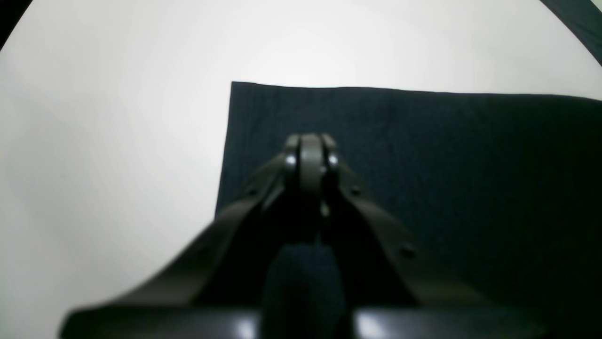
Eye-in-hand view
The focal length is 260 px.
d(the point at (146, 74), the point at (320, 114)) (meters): 0.162
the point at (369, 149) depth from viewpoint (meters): 0.205
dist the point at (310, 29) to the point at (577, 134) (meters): 0.255
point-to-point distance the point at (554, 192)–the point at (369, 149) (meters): 0.142
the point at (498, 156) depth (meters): 0.202
